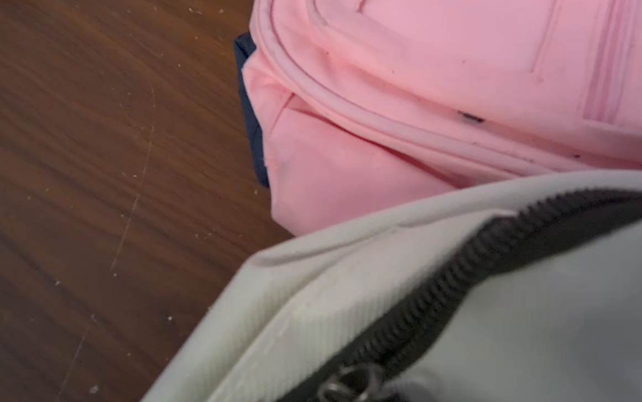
Q1. Which object has the greater depth, the spot at pixel 2,162 or the spot at pixel 293,82?
A1. It would be the spot at pixel 2,162.

Q2. What's the range from the camera to the spot at pixel 615,75 in meters? Round it.
A2. That's 0.13 m.

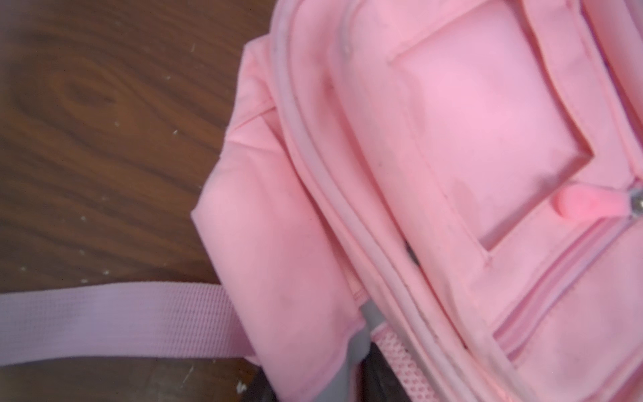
Q3. What's the range from the camera to the spot at pixel 210,378 in meters? Round it.
A3. That's 0.10 m.

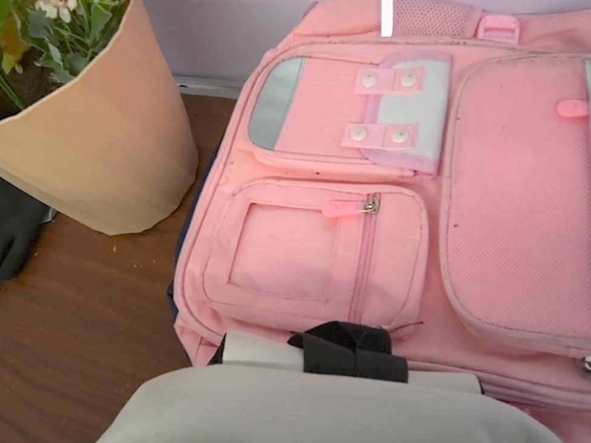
Q4. What's the range from the camera to the spot at pixel 385,19 in meters? Round it.
A4. That's 0.38 m.

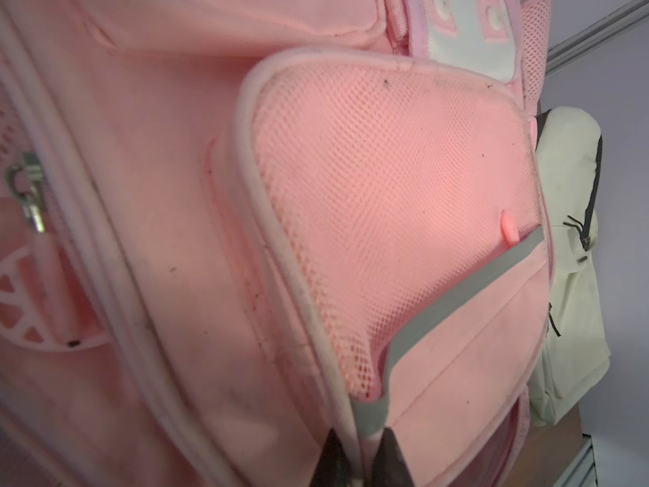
Q5. What's the range from the camera to the spot at pixel 495,31 in meters? Round it.
A5. That's 0.17 m.

